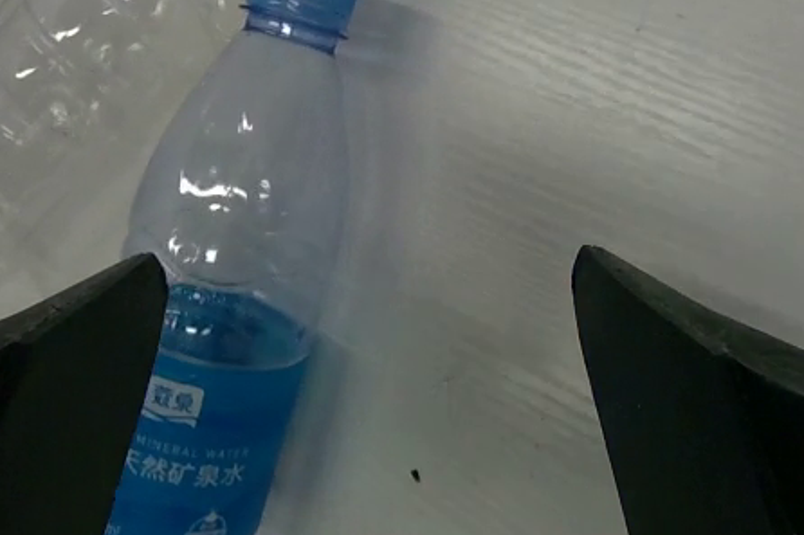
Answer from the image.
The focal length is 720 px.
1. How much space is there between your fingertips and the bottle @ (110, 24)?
164 millimeters.
